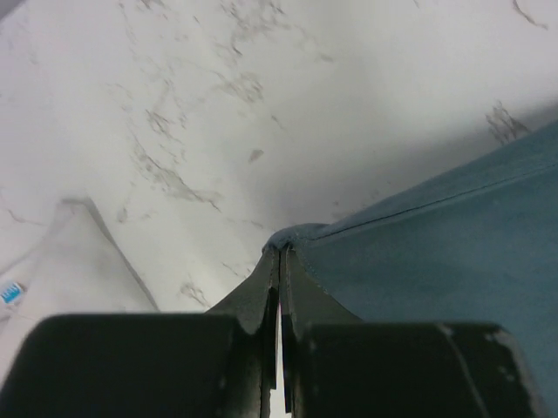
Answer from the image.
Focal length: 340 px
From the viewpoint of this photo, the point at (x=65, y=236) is 25 centimeters away.
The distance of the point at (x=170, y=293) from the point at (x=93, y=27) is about 19 centimeters.
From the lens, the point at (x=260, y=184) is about 23 centimeters away.
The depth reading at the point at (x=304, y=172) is 23 centimeters.
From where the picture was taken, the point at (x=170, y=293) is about 26 centimeters away.
